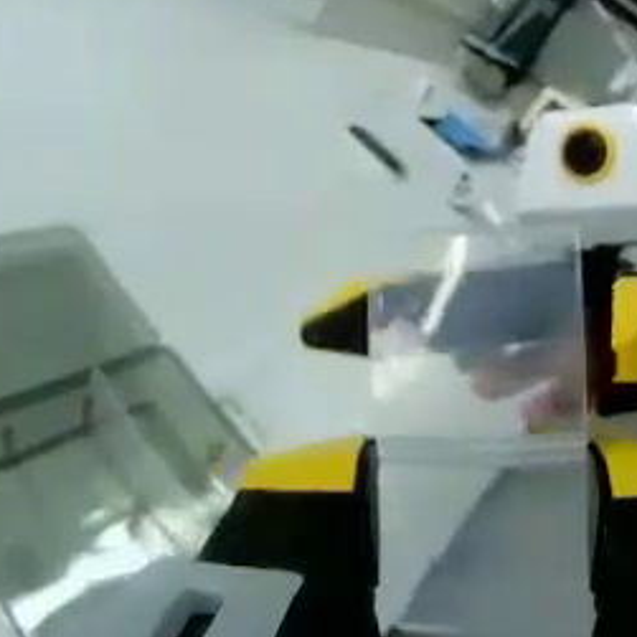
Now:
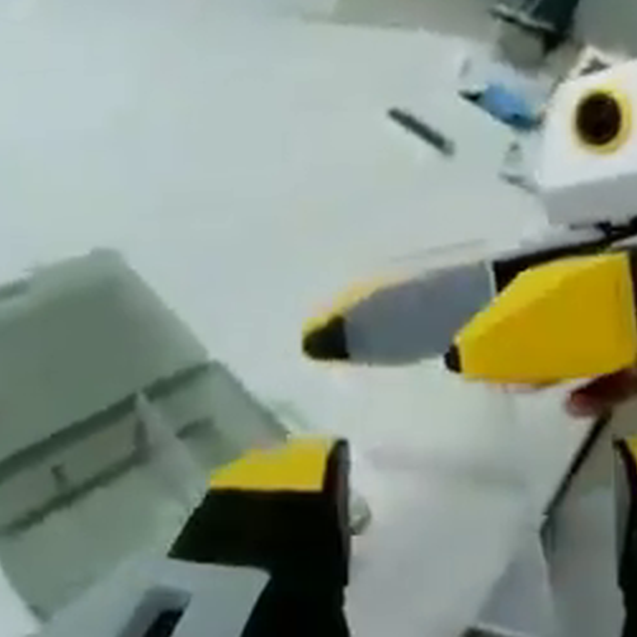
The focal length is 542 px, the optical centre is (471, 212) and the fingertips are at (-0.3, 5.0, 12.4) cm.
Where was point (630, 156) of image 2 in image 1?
[610, 189]
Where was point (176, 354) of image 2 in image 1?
[129, 334]
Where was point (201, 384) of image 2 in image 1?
[149, 367]
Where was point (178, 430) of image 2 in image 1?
[129, 408]
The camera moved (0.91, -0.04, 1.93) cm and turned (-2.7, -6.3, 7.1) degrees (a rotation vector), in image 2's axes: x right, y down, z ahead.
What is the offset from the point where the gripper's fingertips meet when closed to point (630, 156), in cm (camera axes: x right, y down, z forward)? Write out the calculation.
In image 1: (610, 189)
Lens distortion: too large to triangulate
Estimated depth ≈ 20.7 cm
Right of the camera ≈ 6.3 cm
Down from the camera ≈ -2.2 cm
From the fingertips = (right, down, depth) - fingertips = (6.3, -2.2, 20.7) - (-0.3, 5.0, 12.4) = (6.6, -7.2, 8.3) cm
Would closing now pinch that exact spot? no
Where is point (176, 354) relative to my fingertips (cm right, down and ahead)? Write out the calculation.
In image 1: (129, 334)
Lens distortion: too large to triangulate
Estimated depth ≈ 26.4 cm
Right of the camera ≈ -16.6 cm
Down from the camera ≈ 8.0 cm
From the fingertips = (right, down, depth) - fingertips = (-16.6, 8.0, 26.4) - (-0.3, 5.0, 12.4) = (-16.3, 3.0, 14.0) cm
Would closing now pinch that exact spot? no
